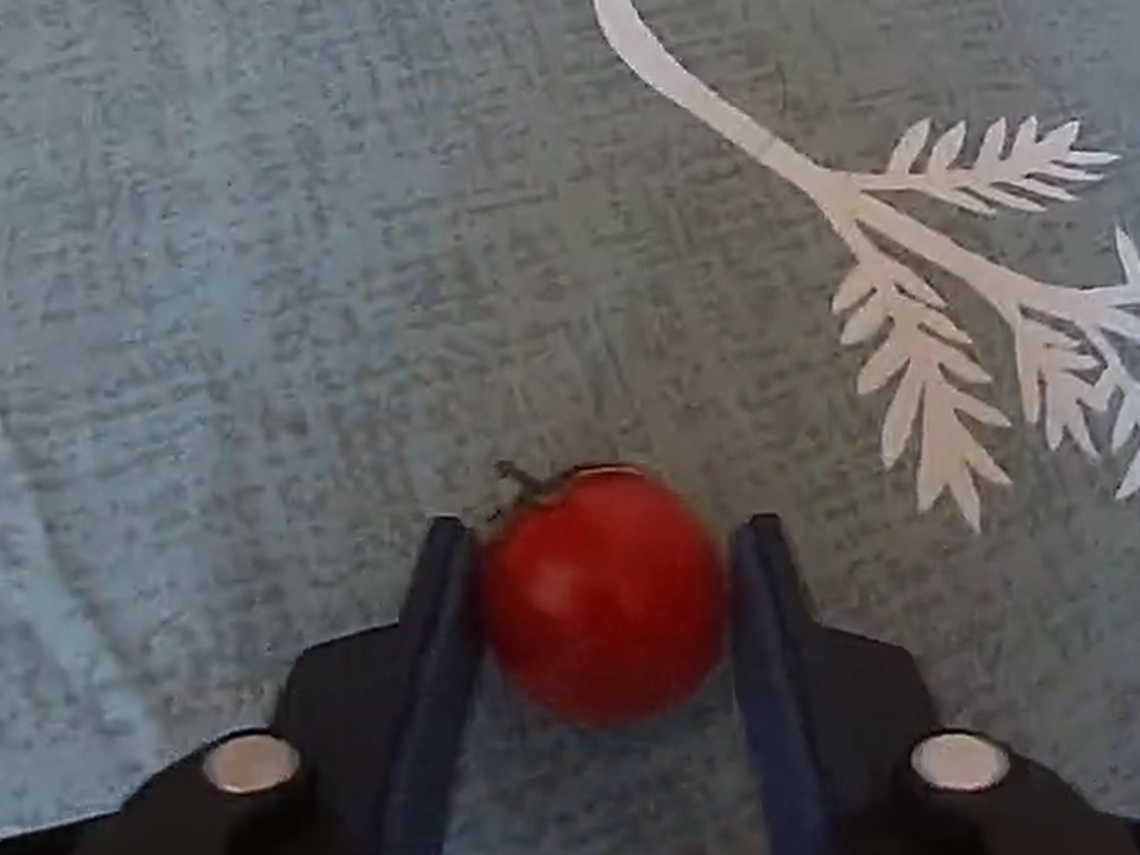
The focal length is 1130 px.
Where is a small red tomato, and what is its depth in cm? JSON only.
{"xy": [600, 570], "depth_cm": 11.1}
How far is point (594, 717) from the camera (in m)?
0.114
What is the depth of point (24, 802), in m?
0.103
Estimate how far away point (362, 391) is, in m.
0.139
